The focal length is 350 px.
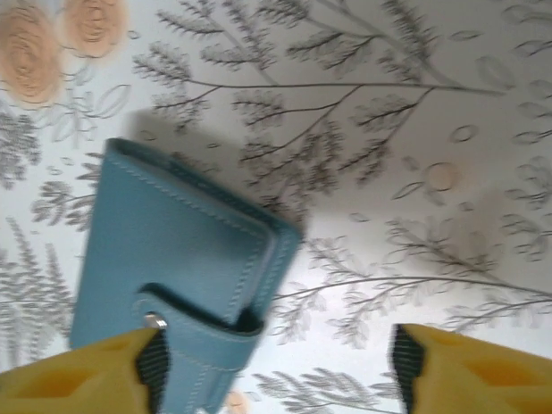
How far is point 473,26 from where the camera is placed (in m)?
0.093

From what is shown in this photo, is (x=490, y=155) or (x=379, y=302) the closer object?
(x=490, y=155)

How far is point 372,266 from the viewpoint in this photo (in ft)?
0.391

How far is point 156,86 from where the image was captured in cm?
13.1

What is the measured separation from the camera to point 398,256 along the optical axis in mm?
115

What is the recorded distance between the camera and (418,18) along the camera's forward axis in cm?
9.7

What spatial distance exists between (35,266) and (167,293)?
0.104m

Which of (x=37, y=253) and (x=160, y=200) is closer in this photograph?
(x=160, y=200)

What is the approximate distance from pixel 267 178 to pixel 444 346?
7.5 cm

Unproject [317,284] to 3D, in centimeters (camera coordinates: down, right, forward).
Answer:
(2.8, 1.5, 12.8)

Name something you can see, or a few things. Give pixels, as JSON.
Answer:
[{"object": "metal snap", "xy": [152, 321]}]

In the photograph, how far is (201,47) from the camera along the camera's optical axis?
0.121 metres

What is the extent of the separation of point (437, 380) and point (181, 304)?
8.9 centimetres

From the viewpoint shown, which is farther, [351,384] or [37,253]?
[37,253]

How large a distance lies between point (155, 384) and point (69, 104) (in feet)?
0.402

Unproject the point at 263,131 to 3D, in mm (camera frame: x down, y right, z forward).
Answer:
(-26, -4, 121)

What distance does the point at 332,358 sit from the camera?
0.439 feet

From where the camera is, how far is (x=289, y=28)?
0.109 meters
